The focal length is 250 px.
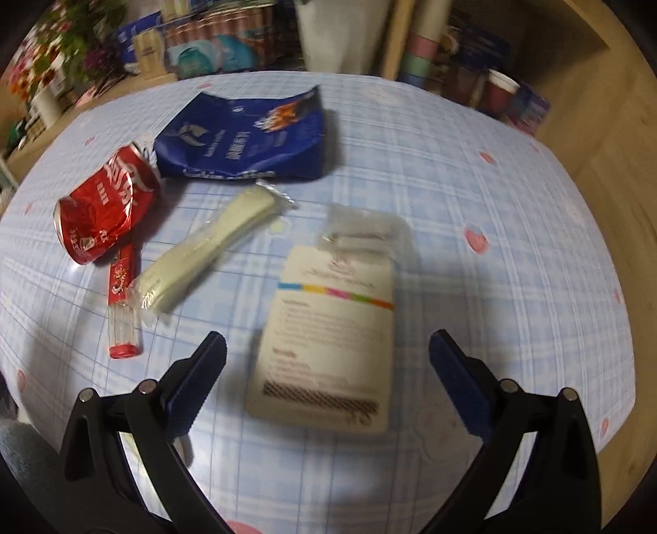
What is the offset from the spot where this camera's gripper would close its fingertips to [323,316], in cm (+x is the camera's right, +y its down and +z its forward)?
(-0.4, -0.7, 1.1)

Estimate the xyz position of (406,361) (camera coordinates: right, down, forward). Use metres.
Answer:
(0.047, 0.059, 0.139)

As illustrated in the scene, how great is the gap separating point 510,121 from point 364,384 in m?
0.672

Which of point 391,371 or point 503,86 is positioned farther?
point 503,86

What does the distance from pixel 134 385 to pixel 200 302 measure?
75 millimetres

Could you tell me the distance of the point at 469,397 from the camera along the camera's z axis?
0.072 meters

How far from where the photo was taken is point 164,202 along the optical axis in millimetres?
180

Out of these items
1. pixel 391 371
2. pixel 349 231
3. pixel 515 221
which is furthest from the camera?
pixel 515 221

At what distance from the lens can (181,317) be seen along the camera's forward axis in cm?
13.8

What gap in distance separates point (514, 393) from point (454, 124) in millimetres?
364

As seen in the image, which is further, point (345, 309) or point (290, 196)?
point (290, 196)

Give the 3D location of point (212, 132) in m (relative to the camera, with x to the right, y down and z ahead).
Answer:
(-0.110, -0.124, 0.197)

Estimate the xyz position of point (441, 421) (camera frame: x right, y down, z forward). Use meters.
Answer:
(0.068, 0.096, 0.121)

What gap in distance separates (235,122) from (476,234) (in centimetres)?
25.5

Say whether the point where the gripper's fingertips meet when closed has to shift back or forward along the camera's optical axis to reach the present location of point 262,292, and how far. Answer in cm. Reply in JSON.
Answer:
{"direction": "forward", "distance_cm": 2.3}

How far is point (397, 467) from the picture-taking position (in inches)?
4.18

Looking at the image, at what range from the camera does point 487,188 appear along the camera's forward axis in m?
0.230

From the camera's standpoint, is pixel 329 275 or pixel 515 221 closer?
pixel 329 275

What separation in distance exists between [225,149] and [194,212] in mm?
62

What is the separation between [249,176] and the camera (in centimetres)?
17.7

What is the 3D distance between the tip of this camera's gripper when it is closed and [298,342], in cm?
1.9

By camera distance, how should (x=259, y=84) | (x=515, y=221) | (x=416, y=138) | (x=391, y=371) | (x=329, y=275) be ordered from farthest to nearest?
(x=259, y=84) > (x=416, y=138) > (x=515, y=221) > (x=329, y=275) > (x=391, y=371)

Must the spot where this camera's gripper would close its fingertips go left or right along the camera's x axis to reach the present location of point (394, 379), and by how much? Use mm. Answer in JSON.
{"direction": "right", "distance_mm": 37}

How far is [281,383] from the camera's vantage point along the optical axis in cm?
12.0

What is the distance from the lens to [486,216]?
0.207 meters

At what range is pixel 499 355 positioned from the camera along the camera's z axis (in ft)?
0.467

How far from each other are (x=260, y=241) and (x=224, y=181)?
73mm
